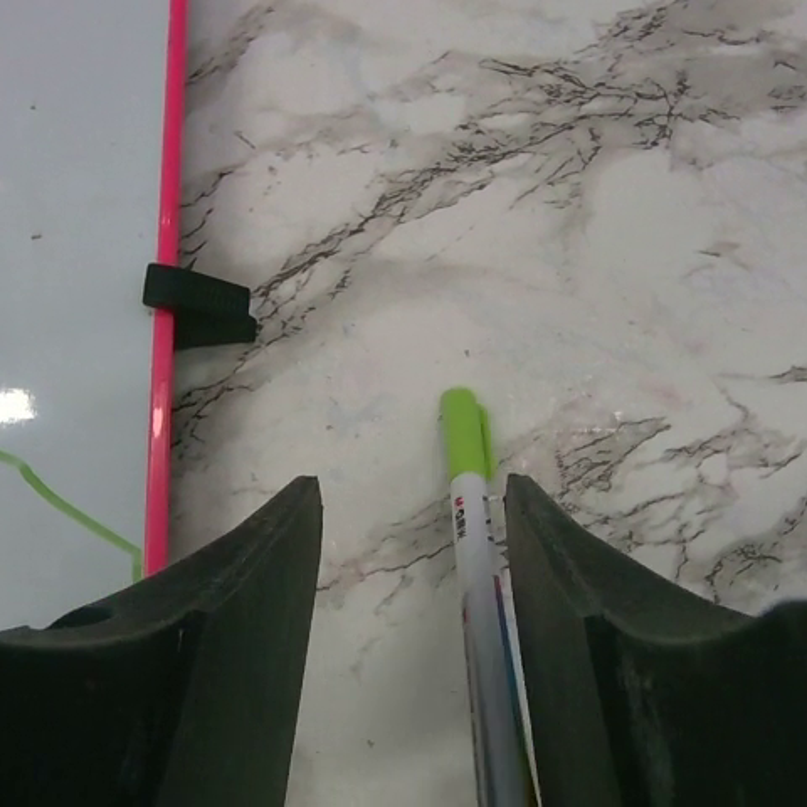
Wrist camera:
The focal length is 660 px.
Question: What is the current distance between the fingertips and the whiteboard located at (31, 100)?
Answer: 169 millimetres

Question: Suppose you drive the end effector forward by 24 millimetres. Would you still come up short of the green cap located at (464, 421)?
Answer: yes

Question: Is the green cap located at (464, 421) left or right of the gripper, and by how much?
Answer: right: 14 millimetres

